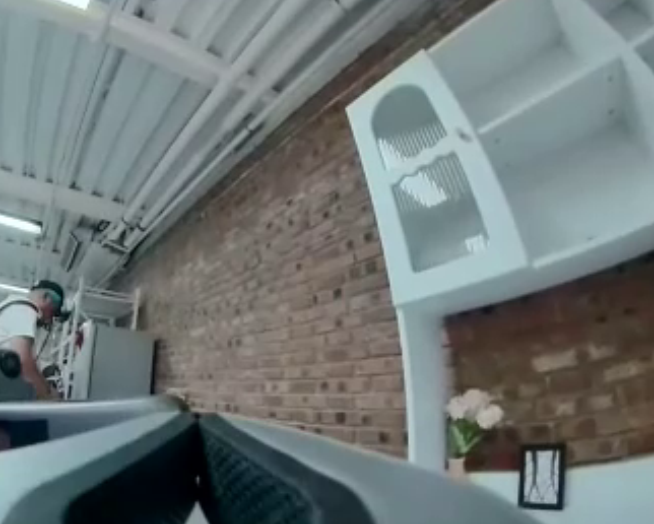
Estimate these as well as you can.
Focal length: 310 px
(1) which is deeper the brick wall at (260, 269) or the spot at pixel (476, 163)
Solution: the brick wall at (260, 269)
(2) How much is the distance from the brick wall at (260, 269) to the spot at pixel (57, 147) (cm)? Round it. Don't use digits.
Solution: two hundred twelve centimetres
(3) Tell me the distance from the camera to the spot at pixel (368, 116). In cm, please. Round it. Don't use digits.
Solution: ninety-six centimetres
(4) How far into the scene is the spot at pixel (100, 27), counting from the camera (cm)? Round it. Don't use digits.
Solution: one hundred four centimetres
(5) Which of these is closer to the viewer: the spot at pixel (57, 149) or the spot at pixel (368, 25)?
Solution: the spot at pixel (368, 25)
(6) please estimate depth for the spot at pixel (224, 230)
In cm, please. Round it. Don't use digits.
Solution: one hundred ninety-eight centimetres
